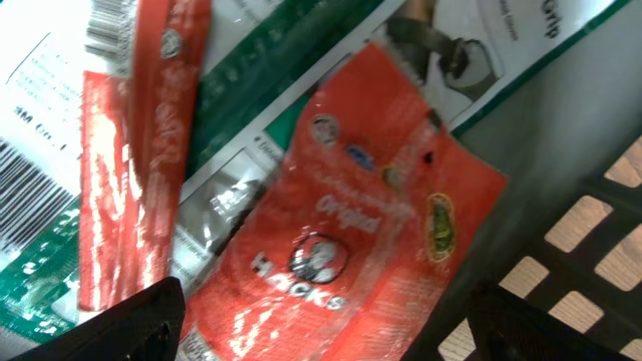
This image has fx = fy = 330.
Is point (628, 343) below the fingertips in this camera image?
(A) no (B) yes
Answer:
(B) yes
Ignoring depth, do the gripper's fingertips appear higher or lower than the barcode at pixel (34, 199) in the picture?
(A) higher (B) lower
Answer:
(B) lower
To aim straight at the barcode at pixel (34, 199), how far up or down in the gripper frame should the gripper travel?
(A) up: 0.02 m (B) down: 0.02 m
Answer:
(A) up: 0.02 m
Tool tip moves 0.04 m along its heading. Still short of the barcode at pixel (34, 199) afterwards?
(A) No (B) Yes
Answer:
(A) No
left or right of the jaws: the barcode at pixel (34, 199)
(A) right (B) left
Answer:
(B) left
